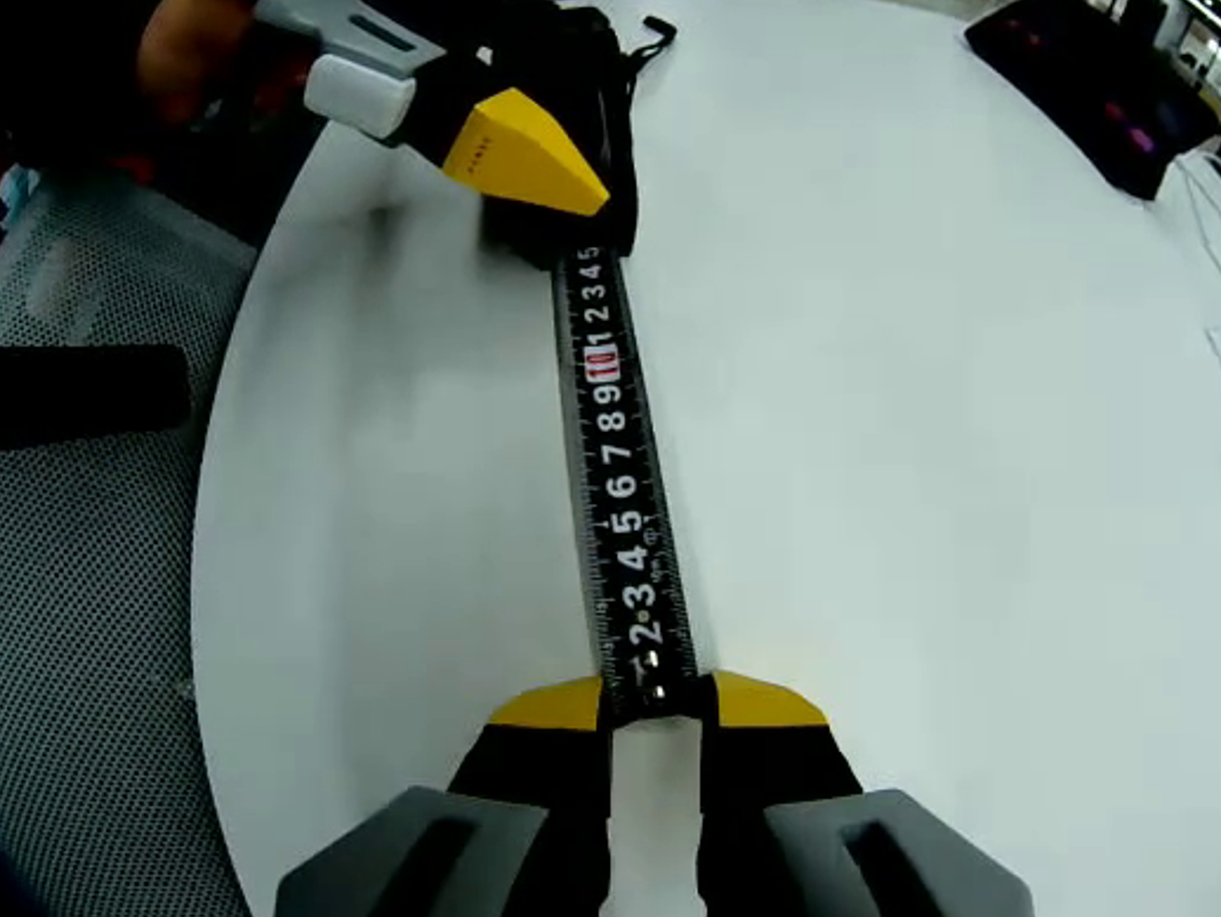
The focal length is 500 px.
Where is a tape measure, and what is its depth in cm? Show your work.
Location: (635, 595)
Endpoints: (573, 490), (659, 475)
Apparent size = sqrt((659 - 573)**2 + (490 - 475)**2) = 87 px
Physical size ~ 2.2 cm
Distance = focal length * physical size / apparent size = 500 * 2.2 / 87 = 12.6 cm
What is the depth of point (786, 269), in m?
0.176
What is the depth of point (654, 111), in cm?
21.9
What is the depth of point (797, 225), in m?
0.186
